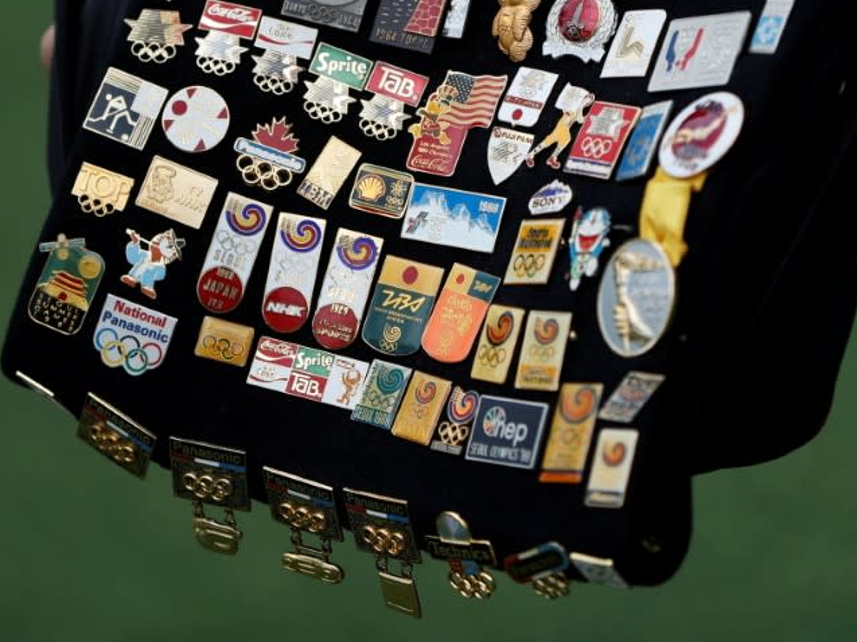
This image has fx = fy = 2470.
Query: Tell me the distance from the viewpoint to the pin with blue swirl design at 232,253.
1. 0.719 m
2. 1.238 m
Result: 1
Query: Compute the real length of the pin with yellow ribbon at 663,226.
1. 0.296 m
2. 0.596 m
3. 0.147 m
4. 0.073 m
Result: 4
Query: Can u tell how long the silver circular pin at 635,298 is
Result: 0.031 m
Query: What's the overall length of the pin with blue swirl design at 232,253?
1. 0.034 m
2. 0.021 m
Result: 1
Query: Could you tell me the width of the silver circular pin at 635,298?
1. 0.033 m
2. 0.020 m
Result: 2
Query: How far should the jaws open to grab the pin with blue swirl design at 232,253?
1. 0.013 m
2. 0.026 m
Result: 1
